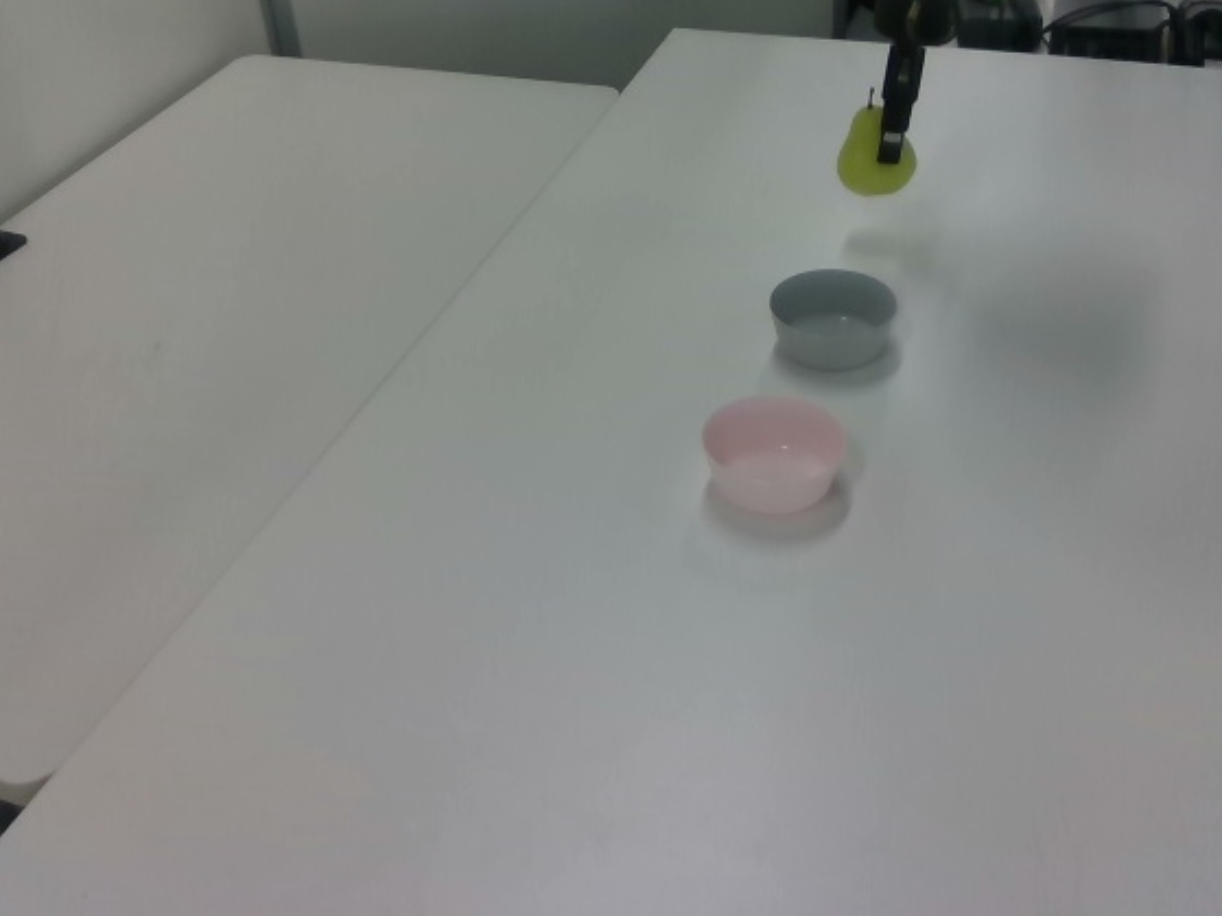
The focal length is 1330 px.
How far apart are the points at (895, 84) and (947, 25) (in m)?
0.076
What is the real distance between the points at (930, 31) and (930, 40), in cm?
0.9
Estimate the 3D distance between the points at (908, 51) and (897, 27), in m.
0.025
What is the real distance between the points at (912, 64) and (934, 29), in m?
0.037
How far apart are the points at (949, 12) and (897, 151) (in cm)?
14.1
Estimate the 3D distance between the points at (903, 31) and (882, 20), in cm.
2.5
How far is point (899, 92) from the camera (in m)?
1.254
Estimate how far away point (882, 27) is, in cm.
126.4
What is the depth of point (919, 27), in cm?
124.4
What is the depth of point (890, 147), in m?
1.315
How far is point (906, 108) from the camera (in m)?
1.264
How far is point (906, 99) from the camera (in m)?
1.257
